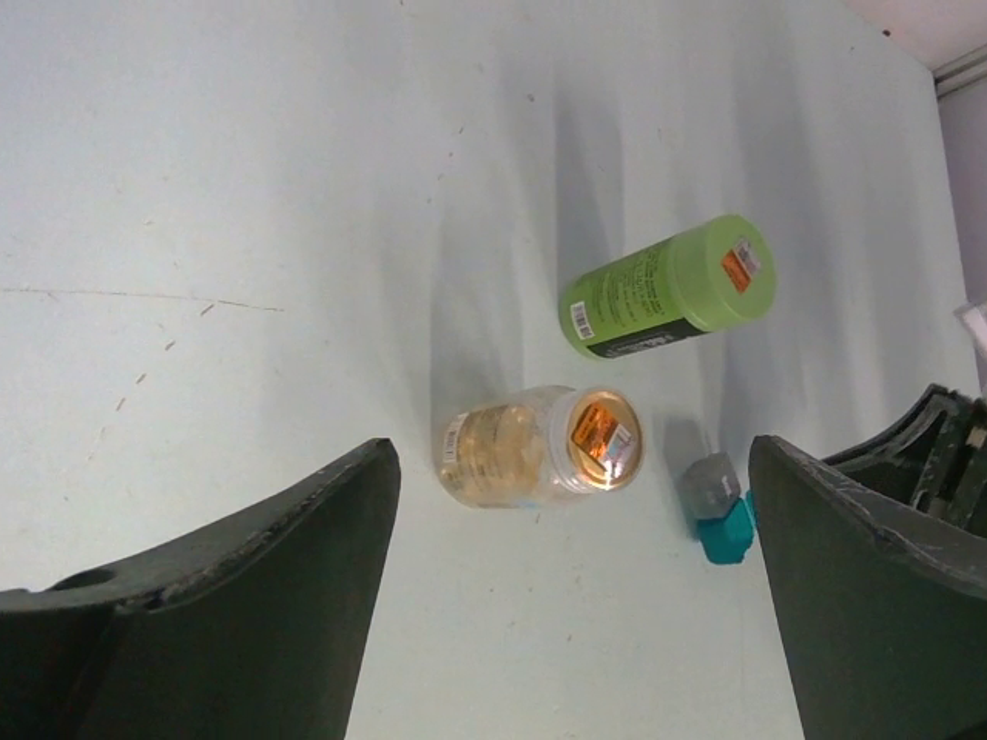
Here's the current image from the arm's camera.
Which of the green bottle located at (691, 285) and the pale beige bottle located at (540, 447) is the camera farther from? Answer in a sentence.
Between the green bottle located at (691, 285) and the pale beige bottle located at (540, 447), the one lying at greater depth is the green bottle.
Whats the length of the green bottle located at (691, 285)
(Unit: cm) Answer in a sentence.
The longest visible dimension of the green bottle located at (691, 285) is 11.4 cm.
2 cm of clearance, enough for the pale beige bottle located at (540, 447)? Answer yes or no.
No.
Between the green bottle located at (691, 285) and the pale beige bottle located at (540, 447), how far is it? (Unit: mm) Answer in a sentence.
A string stretched from the pale beige bottle located at (540, 447) to the green bottle located at (691, 285) would measure 103 mm.
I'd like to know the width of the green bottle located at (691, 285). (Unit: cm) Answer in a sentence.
The real width of the green bottle located at (691, 285) is roughly 4.6 cm.
